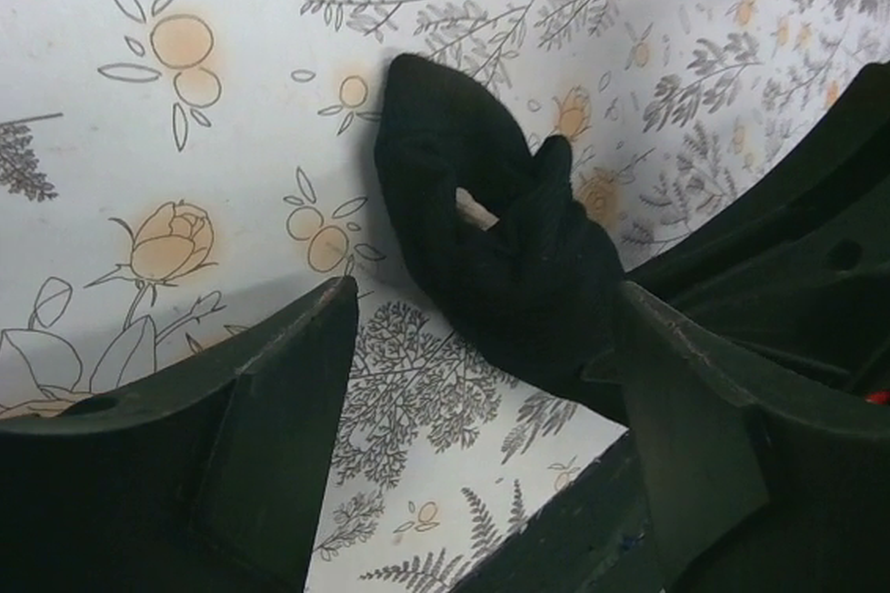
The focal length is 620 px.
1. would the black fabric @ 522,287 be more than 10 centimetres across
no
